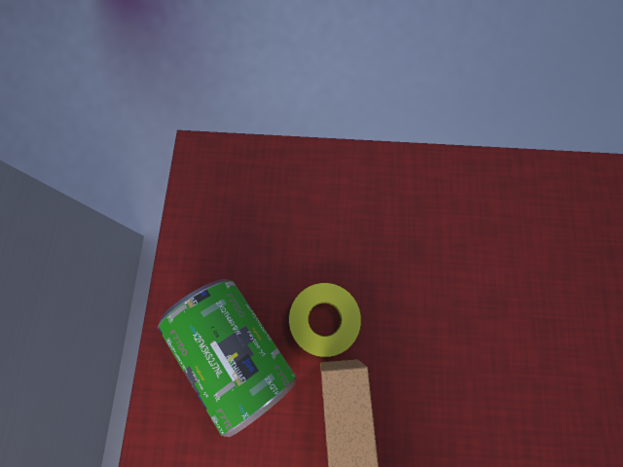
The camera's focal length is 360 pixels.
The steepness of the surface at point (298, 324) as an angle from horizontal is 0°.
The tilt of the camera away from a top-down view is 14°.
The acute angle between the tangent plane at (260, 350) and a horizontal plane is 50°.
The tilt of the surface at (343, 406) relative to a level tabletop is 0°.
